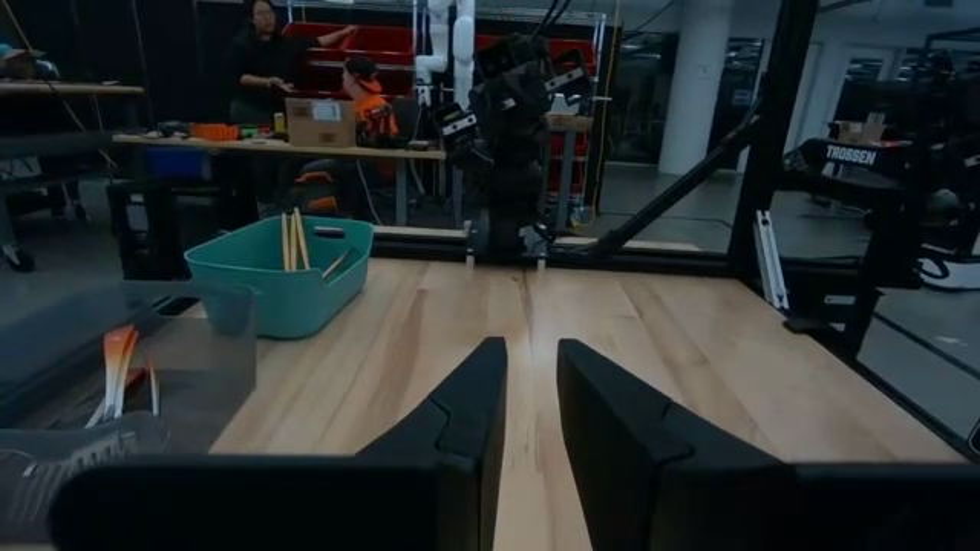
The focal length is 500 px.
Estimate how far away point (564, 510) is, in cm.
31.3
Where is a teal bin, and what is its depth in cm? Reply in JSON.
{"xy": [300, 300], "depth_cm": 48.4}
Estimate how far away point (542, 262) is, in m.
0.74
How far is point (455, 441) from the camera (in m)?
0.06
